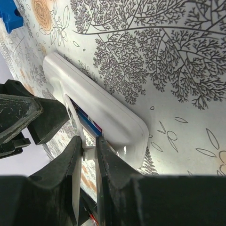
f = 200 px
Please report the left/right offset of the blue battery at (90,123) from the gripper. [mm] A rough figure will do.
Right: 1 millimeter.
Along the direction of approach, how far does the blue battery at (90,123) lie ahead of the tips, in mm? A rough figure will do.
18 millimeters.
